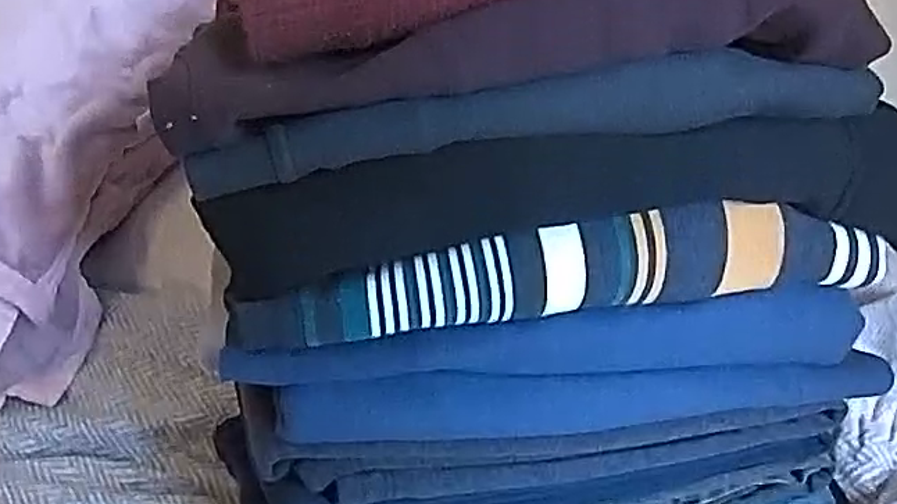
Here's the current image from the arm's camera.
**Is the 2cm opening of the gripper too small for the striped shirt at (706, 249)? Answer yes or no.**
yes

**Would the striped shirt at (706, 249) have to shift to the right or to the left to be centred horizontally in the shot?**
left

